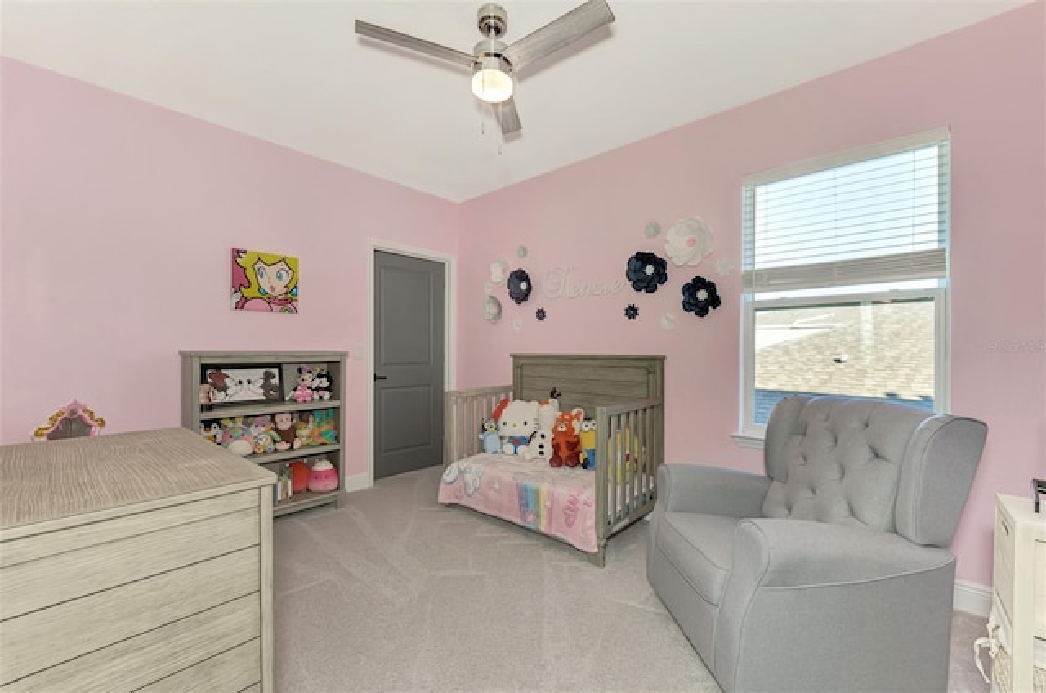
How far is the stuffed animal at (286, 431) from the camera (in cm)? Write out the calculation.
Opposite edges: (285, 412), (288, 450)
Real size ≈ 27.3 cm
Size in the image = √((288 − 285)² + (450 − 412)²) = 38 px
Focal length ≈ 450 px
Depth = focal length × real size / size in the image = 450 × 27.3 / 38 = 323.3 cm
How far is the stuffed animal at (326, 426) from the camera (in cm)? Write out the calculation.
Opposite edges: (325, 409), (325, 444)
Real size ≈ 26.0 cm
Size in the image = 444 − 409 = 35 px
Depth = focal length × real size / size in the image = 450 × 26.0 / 35 = 334.3 cm
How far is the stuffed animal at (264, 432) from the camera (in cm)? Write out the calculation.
Opposite edges: (259, 416), (267, 453)
Real size ≈ 26.2 cm
Size in the image = √((267 − 259)² + (453 − 416)²) = 38 px
Depth = focal length × real size / size in the image = 450 × 26.2 / 38 = 310.3 cm
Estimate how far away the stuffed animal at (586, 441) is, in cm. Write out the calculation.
Opposite edges: (587, 419), (587, 469)
Real size ≈ 33.7 cm
Size in the image = 469 − 419 = 50 px
Depth = focal length × real size / size in the image = 450 × 33.7 / 50 = 303.3 cm
